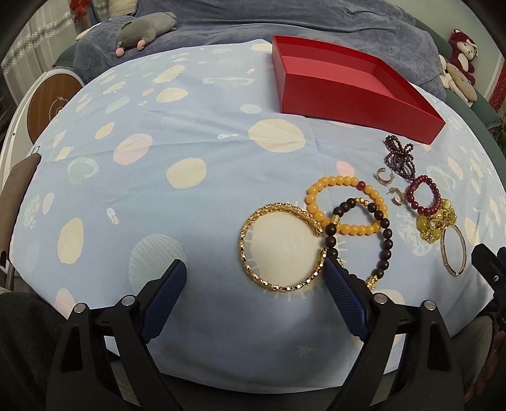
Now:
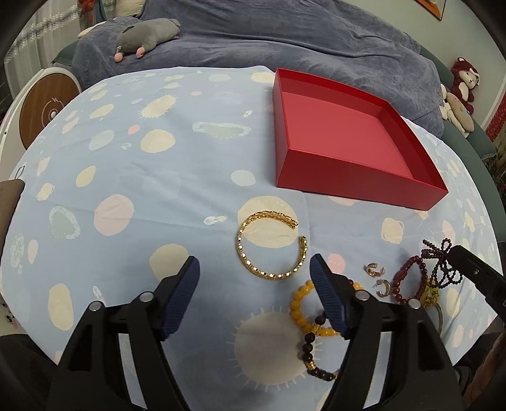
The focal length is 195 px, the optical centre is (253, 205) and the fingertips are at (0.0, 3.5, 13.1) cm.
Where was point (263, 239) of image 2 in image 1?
[273, 145]
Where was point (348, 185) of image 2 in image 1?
[347, 110]
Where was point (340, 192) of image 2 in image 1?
[340, 117]
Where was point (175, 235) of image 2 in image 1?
[191, 151]
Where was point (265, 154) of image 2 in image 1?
[269, 94]
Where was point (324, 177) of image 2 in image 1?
[322, 100]
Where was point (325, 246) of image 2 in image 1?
[331, 154]
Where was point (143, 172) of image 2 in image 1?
[160, 114]
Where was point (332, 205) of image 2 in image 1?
[335, 126]
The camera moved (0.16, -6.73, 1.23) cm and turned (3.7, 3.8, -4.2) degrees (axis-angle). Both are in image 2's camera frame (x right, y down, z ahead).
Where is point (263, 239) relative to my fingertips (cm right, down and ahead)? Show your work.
Match in image 1: (273, 145)
Lens distortion: small
Corrected for the turn = (273, 145) rotated by (-3.7, -3.8, 4.2) degrees = (264, 160)
Disparity in y = 160 - 239 = -79 px
Pixels from centre = 160 - 205 = -45 px
Depth = (focal length * move down - pixels from centre * move ahead) / disparity = (195 * (-6.73) - (-45) * 1.23) / (-79) = (-1312.35 - (-55.35)) / (-79) = -1257 / (-79) = 15.9 cm
Right of the camera = (x - centre x) * depth / focal length = (263 - 253) * 15.9 / 195 = 0.8 cm
Down from the camera = (y - centre y) * depth / focal length = (239 - 205) * 15.9 / 195 = 2.8 cm
Offset = (right, down, depth) - fingertips = (0.8, 2.8, 15.9) - (0.0, 3.5, 13.1) = (0.8, -0.7, 2.8) cm
Is that point where the fingertips would close? no
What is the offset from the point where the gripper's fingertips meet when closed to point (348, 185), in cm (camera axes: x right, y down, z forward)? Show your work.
Match in image 1: (347, 110)
Lens distortion: too large to triangulate
Depth ≈ 17.6 cm
Right of the camera ≈ 9.4 cm
Down from the camera ≈ -2.0 cm
Offset = (right, down, depth) - fingertips = (9.4, -2.0, 17.6) - (0.0, 3.5, 13.1) = (9.4, -5.5, 4.5) cm
Is that point where the fingertips would close? no
